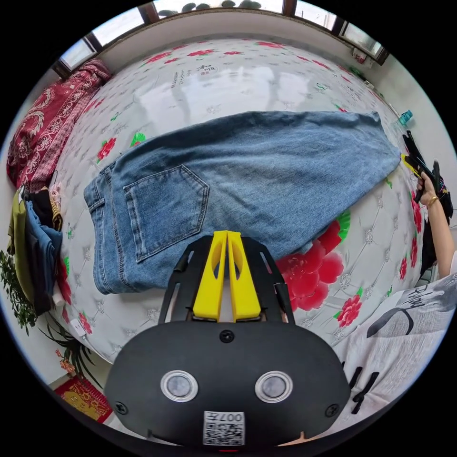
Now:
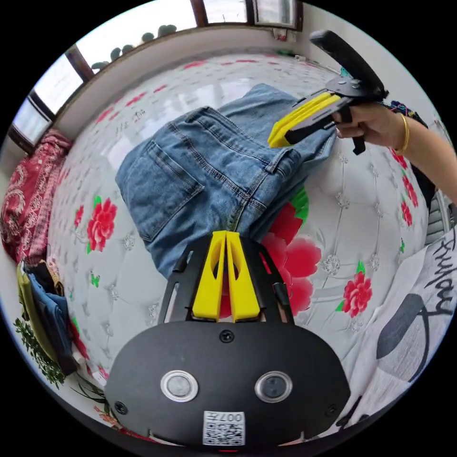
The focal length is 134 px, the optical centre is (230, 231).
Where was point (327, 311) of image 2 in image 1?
[328, 314]
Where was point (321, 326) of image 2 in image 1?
[320, 325]
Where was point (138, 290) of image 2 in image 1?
hidden
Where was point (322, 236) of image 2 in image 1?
[348, 257]
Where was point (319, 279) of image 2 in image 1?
[334, 289]
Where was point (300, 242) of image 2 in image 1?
[334, 255]
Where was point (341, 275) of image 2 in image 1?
[347, 291]
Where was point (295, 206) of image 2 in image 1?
[340, 226]
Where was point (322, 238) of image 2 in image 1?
[347, 259]
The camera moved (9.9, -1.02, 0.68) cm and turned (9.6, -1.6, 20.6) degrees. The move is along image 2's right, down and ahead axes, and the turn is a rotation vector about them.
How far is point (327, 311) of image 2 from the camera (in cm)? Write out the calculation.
Match in image 1: (328, 314)
Lens distortion: too large to triangulate
Depth by eye ~ 15.1 cm
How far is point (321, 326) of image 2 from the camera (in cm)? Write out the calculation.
Match in image 1: (320, 325)
Lens distortion: too large to triangulate
Depth by eye ~ 14.7 cm
